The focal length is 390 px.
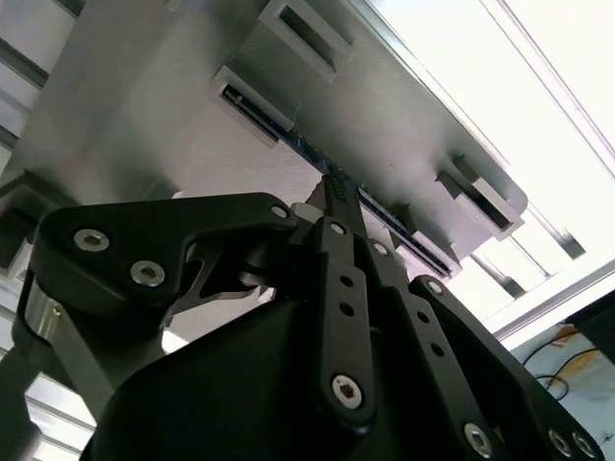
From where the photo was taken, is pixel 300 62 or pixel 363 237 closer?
pixel 363 237

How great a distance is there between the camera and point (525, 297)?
0.240m

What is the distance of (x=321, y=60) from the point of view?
143 millimetres

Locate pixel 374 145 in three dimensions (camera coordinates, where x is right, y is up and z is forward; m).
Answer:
(0.032, 0.040, 0.185)

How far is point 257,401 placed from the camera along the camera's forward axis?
65 millimetres

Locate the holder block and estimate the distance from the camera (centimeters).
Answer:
(224,83), 14.9 centimeters

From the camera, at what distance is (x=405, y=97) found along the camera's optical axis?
174 millimetres

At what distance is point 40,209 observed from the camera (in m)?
0.197

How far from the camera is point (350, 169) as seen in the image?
7.54 inches

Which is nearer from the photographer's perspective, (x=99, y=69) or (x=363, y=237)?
(x=363, y=237)

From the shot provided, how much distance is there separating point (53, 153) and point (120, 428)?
183mm

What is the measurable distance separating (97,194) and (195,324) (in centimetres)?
9.9

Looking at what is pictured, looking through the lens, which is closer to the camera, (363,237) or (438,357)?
(438,357)

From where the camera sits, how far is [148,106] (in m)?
0.177

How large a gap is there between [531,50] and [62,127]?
8.56 inches

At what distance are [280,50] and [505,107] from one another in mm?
106

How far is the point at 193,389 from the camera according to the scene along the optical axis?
0.061 meters

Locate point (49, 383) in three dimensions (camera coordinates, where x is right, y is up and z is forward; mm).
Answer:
(-194, -115, 290)
